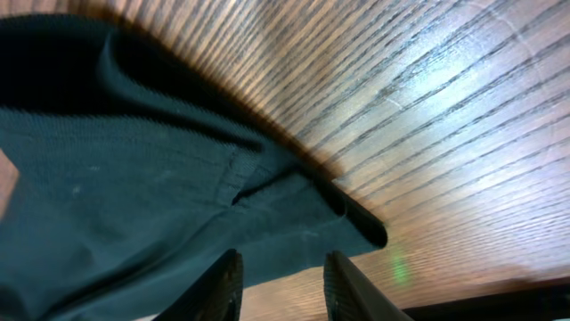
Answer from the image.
jaw tip to the grey garment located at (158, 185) distance:
80mm.
